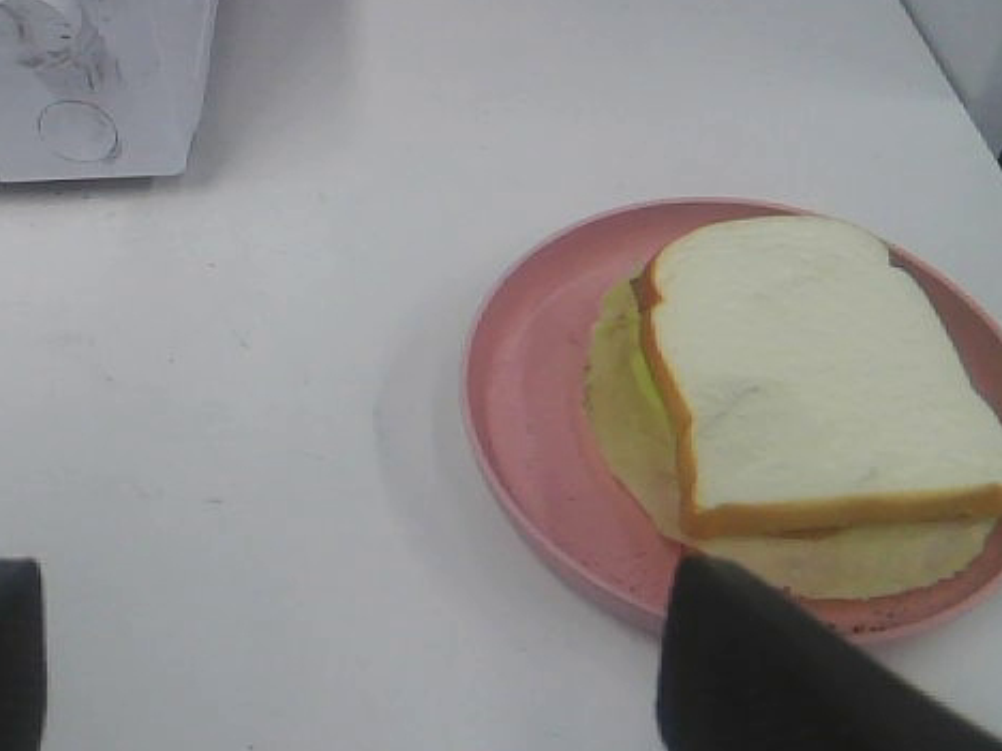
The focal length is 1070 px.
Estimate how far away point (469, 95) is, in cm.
57.8
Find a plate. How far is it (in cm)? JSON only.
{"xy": [553, 484], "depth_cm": 40.8}
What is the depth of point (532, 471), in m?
0.412
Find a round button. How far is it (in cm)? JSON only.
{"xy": [78, 131], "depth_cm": 49.9}
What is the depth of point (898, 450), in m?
0.361
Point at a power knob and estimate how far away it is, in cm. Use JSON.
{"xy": [39, 24], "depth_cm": 43.7}
